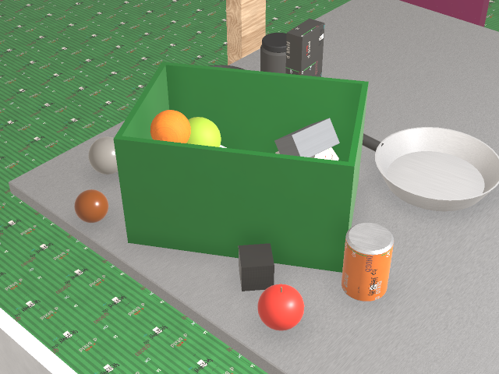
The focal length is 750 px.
Input: The cube @ [256, 266] and the pan @ [436, 167]: which is further from the camera?
Output: The farther one is the pan.
Input: Compute the depth of the surface at [91, 287] in camera coordinates.
Output: Its depth is about 2.30 m.
Input: the camera and the can @ [366, 262] more than 2 m apart? True or false?
Output: False.
Input: depth from camera for the ball @ [91, 206]
Output: Close to 1.33 m.
Input: Is it the surface at [95, 299] or the surface at [201, 62] that's closer to the camera?
Output: The surface at [95, 299].
Input: Guess how far the surface at [270, 32] is from the lens.
Output: Around 3.67 m.
Input: The surface at [455, 205] or the surface at [433, 75]: which one is nearer the camera?
Output: Should be the surface at [455, 205].
